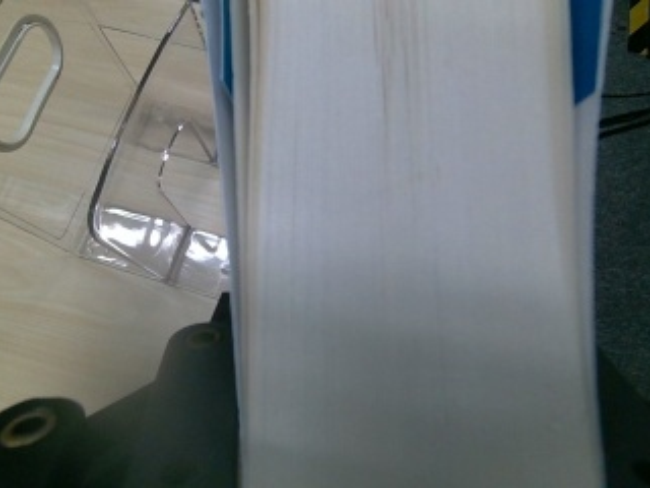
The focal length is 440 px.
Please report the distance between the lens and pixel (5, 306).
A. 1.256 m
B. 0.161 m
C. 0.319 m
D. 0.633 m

C

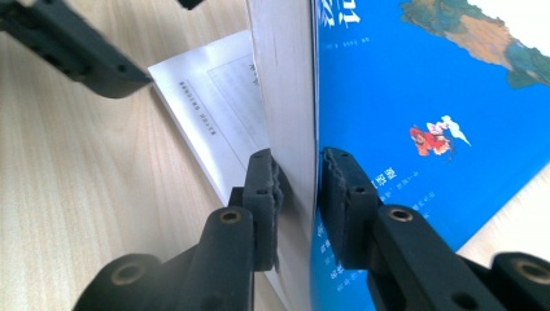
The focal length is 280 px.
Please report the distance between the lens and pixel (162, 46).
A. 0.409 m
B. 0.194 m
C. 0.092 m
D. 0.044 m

B

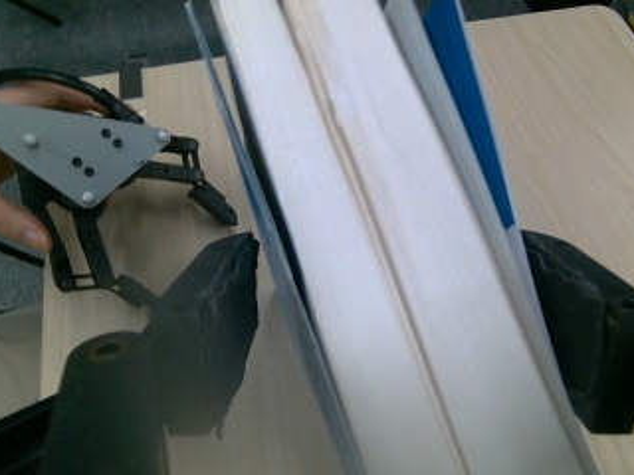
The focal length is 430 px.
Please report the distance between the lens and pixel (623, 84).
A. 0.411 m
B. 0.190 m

A

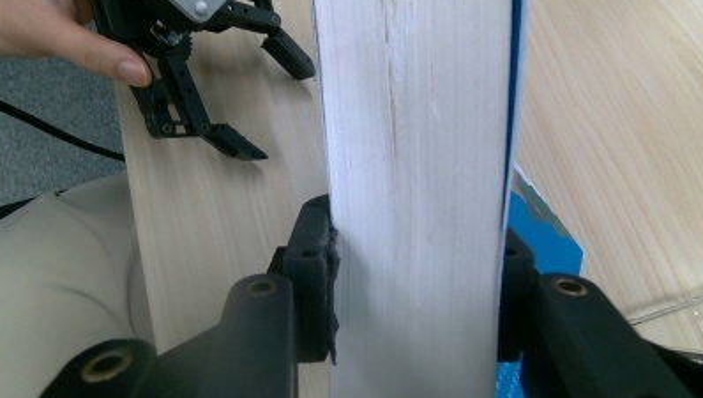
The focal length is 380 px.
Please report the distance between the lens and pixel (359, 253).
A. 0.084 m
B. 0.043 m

A

